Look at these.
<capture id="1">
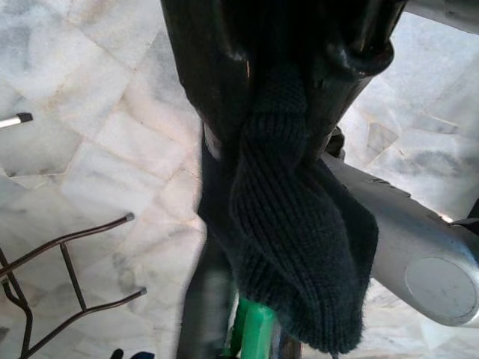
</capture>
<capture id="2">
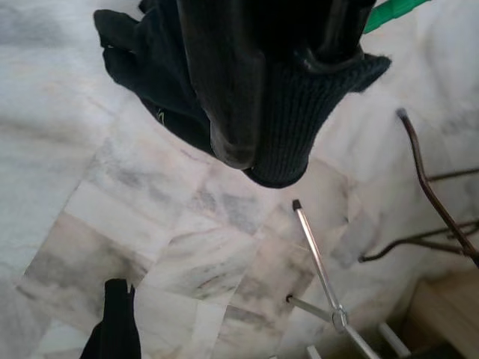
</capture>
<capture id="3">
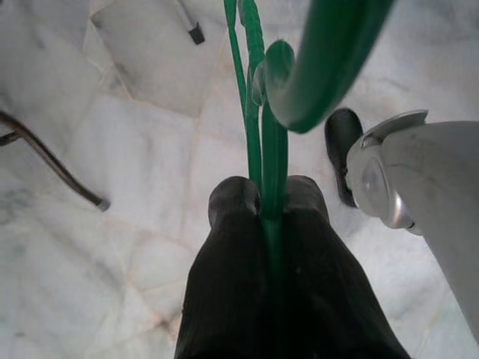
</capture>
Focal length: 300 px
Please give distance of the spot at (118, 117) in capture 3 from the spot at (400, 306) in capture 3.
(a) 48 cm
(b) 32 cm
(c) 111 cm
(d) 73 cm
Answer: (d)
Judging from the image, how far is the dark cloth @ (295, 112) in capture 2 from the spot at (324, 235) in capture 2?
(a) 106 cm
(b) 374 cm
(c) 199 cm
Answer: (a)
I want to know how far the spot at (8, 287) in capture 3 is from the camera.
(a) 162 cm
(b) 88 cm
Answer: (b)
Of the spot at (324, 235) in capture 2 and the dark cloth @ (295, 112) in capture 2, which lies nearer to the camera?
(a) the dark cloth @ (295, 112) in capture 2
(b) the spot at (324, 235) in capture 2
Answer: (a)
